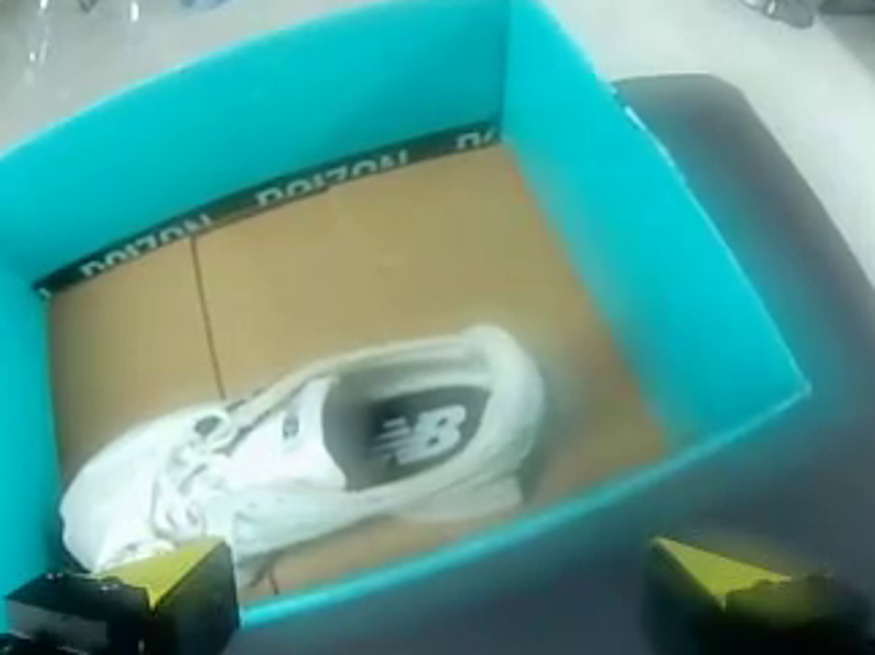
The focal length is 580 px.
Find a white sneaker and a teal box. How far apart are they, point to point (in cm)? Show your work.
White sneaker: at (419, 430), depth ≈ 29.5 cm
Teal box: at (370, 77), depth ≈ 33.4 cm
Gap across the image ≈ 21.6 cm
Depth gap = 33.4 − 29.5 = 3.9 cm
Total distance = √(gap across the image² + depth gap²) = √(21.6² + 3.9²) = 21.9 cm
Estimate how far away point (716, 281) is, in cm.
23.5
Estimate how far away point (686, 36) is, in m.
1.613
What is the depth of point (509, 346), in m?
0.242
